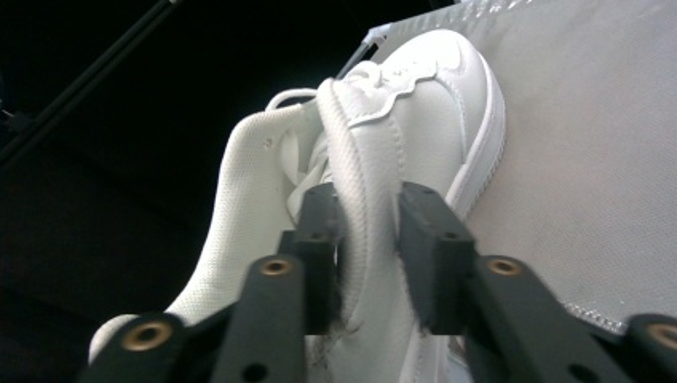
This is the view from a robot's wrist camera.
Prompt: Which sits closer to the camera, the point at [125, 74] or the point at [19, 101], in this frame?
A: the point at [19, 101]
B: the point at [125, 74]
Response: A

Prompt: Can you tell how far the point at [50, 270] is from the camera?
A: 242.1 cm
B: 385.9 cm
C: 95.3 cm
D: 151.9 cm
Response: C

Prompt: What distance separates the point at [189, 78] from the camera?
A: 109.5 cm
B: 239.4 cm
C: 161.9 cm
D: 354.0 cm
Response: A

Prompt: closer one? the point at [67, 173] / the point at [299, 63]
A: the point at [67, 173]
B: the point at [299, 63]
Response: A

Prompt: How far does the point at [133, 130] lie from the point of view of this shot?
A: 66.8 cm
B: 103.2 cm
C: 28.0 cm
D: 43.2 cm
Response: B

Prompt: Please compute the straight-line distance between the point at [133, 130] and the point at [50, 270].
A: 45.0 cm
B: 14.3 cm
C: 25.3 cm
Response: A

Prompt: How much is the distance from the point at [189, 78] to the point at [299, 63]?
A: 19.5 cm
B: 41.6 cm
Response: B

